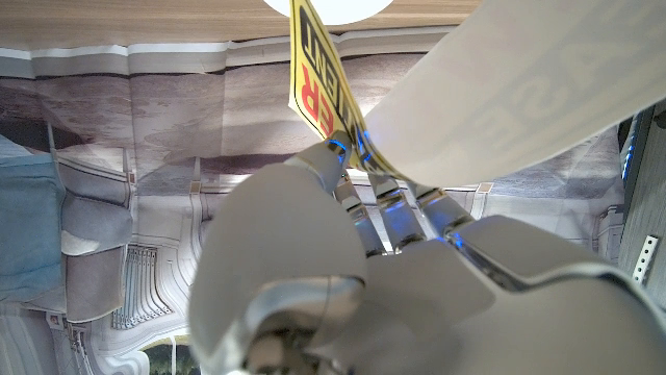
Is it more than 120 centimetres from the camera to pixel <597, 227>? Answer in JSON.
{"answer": false}
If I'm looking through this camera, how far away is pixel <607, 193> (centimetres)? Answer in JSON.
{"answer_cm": 51.4}
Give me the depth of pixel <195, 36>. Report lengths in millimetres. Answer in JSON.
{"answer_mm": 456}
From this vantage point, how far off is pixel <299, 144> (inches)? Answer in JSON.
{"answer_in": 17.4}
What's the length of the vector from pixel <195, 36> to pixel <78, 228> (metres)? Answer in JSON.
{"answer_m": 0.480}
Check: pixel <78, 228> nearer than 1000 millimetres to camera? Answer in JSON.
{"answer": true}
